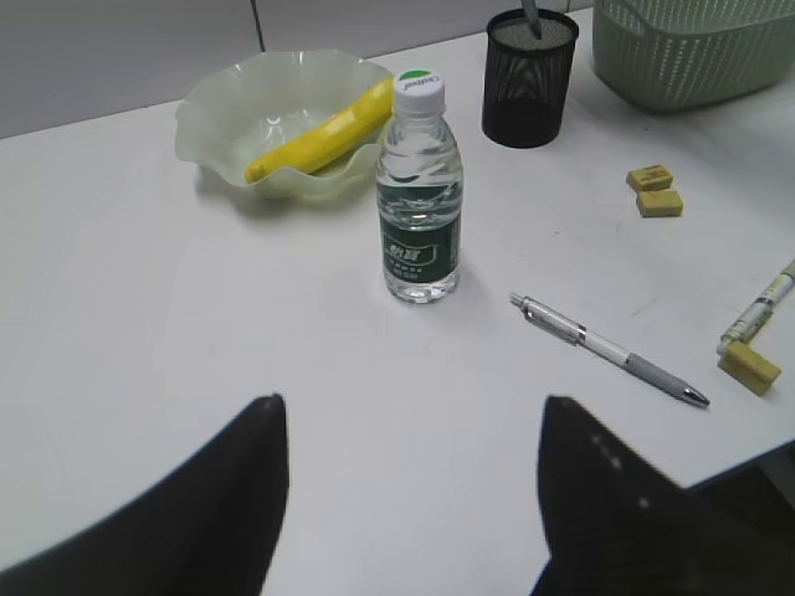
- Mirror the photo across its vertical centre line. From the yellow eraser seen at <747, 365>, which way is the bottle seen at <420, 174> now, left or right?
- right
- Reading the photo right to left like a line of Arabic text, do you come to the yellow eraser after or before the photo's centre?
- before
